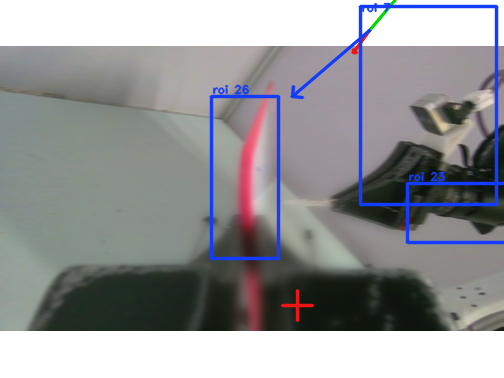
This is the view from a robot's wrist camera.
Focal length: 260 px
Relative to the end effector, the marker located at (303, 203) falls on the right.
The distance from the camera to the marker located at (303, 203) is 33.4 cm.
